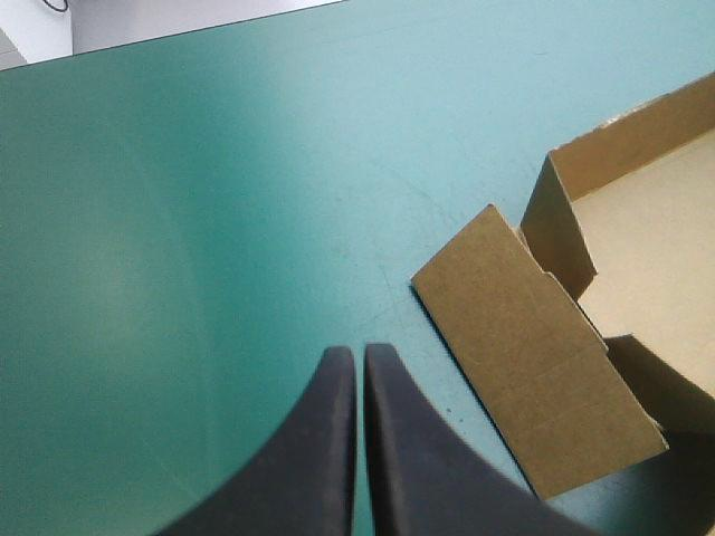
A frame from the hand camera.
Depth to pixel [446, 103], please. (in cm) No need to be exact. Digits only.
53
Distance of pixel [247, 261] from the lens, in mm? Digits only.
467
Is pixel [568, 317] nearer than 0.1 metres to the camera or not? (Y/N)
N
